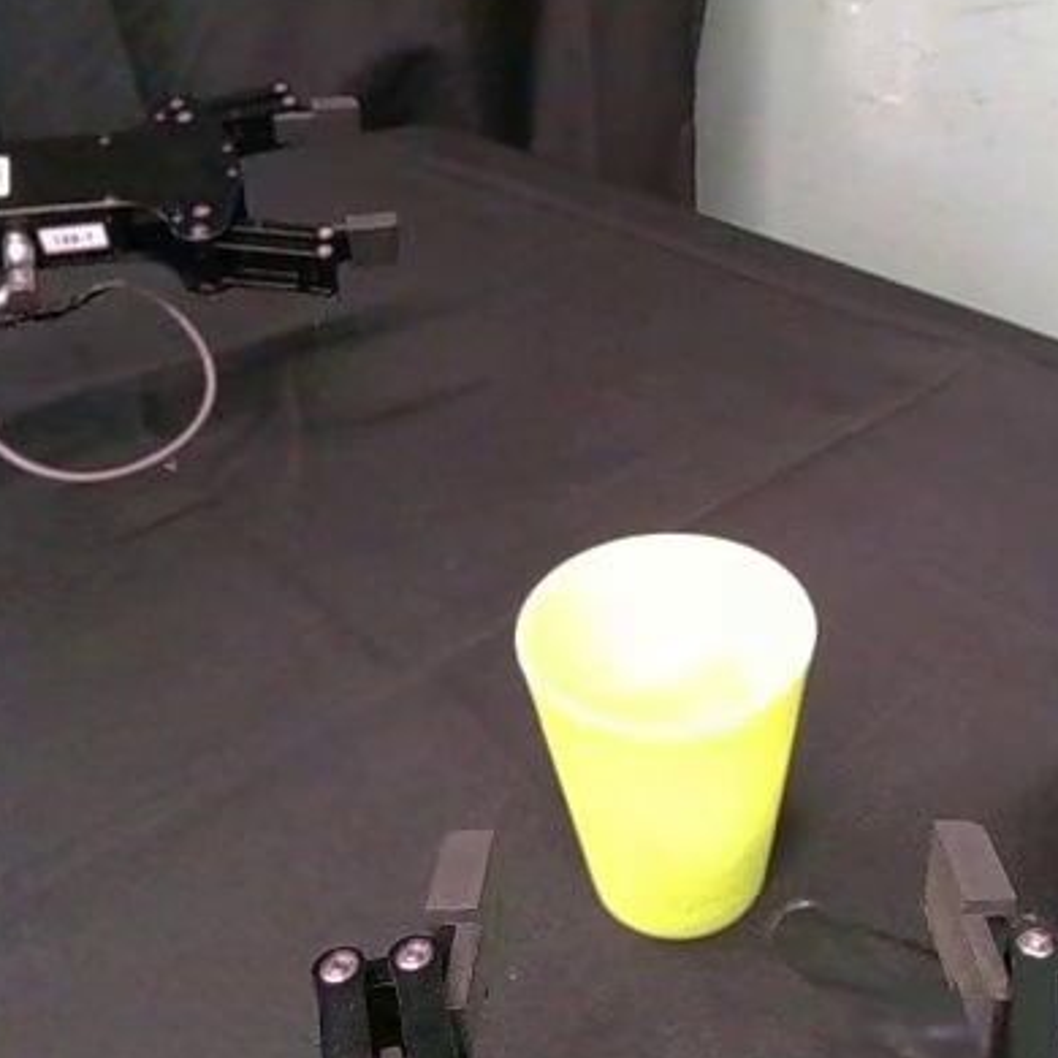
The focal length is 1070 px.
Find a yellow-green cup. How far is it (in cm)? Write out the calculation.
Location: (663, 647)
Opposite edges: (633, 537), (754, 900)
Size in the image = √((754 − 633)² + (900 − 537)²) = 383 px
True size ≈ 9.3 cm
Distance from the camera = focal length × true size ÷ size in the image = 1070 × 9.3 ÷ 383 = 26.0 cm
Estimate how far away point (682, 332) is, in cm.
53.1
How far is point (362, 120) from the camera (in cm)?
86.0
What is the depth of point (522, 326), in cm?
54.7
